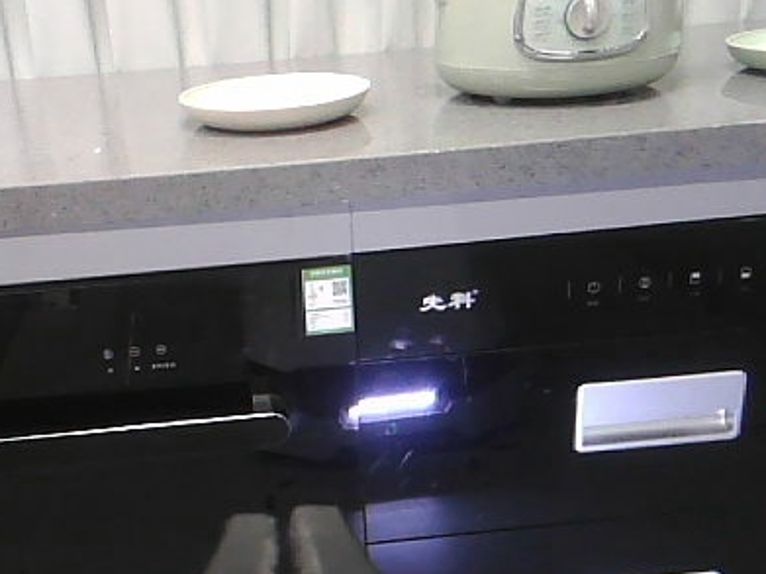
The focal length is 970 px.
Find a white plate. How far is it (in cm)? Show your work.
Pixel: (283, 110)
Endpoints: (185, 109), (365, 95)
Apparent span = √((365 − 185)² + (109 − 95)²) = 181 px
True span ≈ 17.5 cm
Distance from the camera = focal length × true span / apparent span = 970 × 17.5 / 181 = 93.8 cm
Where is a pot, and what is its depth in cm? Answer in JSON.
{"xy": [551, 26], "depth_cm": 89.3}
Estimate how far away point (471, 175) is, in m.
0.831
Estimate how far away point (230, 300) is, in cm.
87.4
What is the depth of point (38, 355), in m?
0.880
